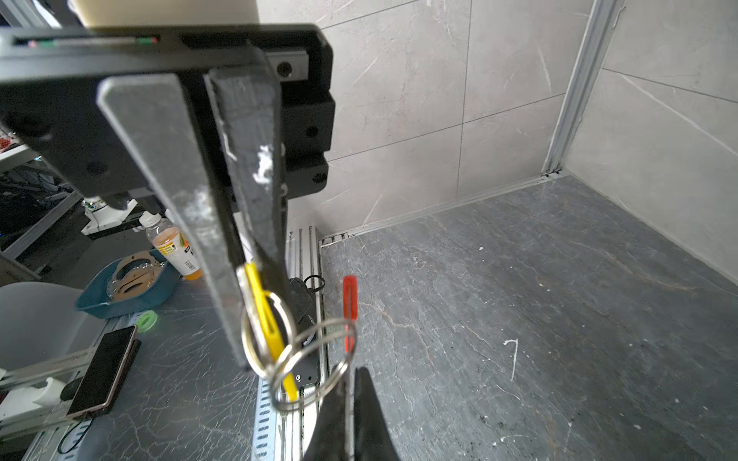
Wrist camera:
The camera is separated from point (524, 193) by 685 millimetres.
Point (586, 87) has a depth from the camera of 621 millimetres.
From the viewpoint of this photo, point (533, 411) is 375 millimetres away.
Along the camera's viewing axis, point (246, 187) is 73 millimetres out.
